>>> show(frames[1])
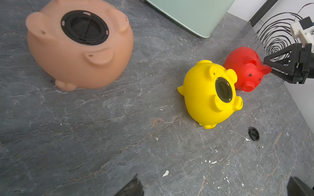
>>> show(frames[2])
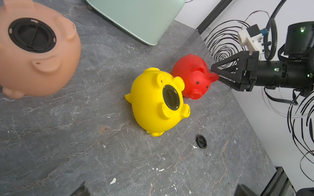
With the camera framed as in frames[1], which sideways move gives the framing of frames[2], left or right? Right
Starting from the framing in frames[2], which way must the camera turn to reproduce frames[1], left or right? Left
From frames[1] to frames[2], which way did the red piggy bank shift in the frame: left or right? Left
